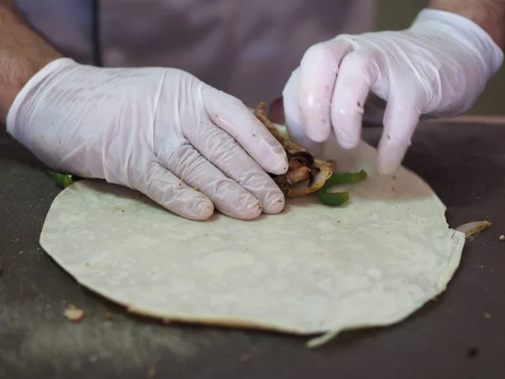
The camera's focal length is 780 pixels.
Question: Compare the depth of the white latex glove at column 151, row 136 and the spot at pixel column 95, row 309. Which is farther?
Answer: The white latex glove at column 151, row 136 is the more distant one.

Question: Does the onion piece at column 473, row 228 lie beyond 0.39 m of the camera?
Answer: Yes.

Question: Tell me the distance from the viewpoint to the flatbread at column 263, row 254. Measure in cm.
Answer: Estimated at 52.5 cm.

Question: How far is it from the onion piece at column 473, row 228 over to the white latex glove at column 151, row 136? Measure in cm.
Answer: approx 25.2 cm

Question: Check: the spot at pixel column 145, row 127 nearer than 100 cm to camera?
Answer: Yes.

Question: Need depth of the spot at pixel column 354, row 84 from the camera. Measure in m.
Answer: About 0.582 m.

